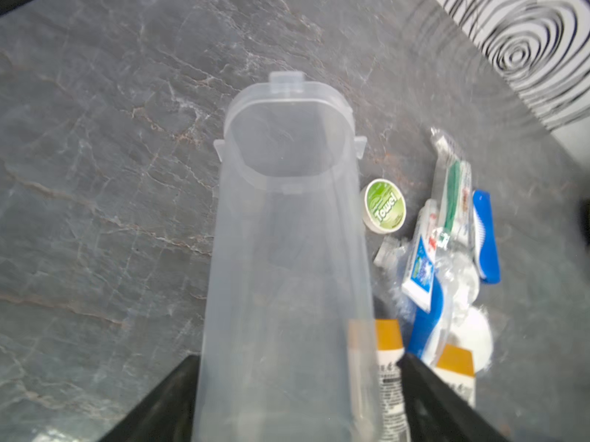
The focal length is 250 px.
sensor-to-toothpaste tube at (420, 267) distance (centimetres): 19.7
the spot at (198, 195) depth value (centimetres): 17.0
farthest of the spot at (199, 357) and the spot at (444, 153): spot at (444, 153)
the spot at (453, 397) camera depth (centimetres): 6.7
est. distance the spot at (198, 195) to the toothpaste tube at (420, 267) (centimetres): 17.7
camera range to the spot at (389, 284) (centimetres): 21.2
more distant of the spot at (494, 66) / the spot at (446, 72): spot at (494, 66)
